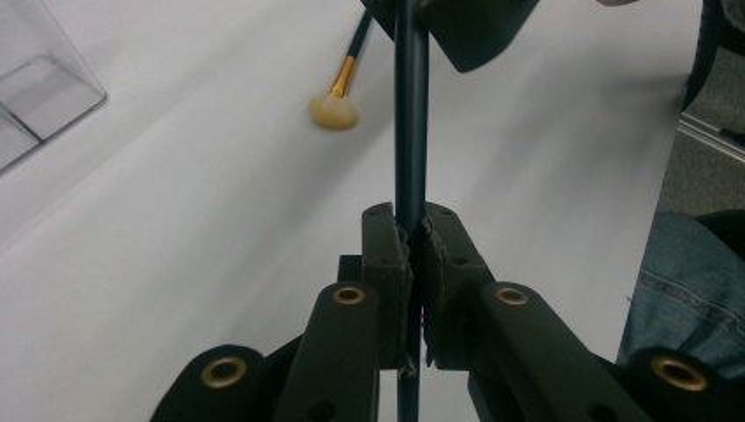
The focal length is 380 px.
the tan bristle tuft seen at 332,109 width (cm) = 1.8
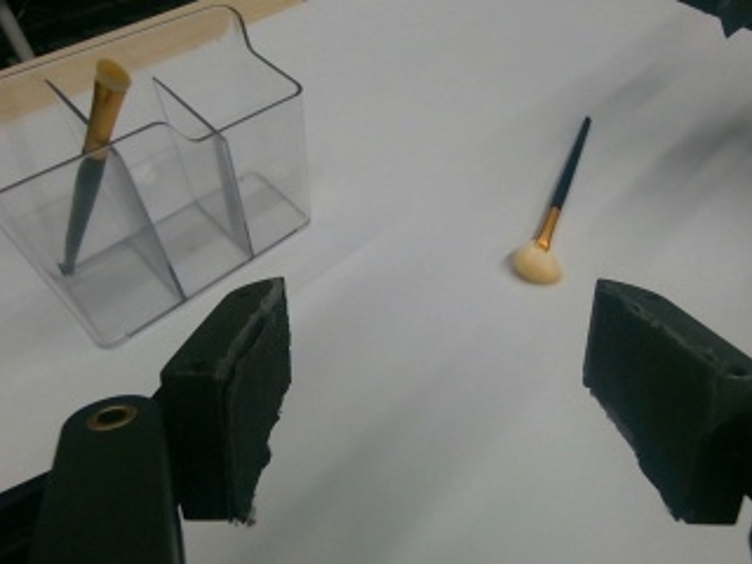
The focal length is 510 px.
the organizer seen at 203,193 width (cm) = 12.9
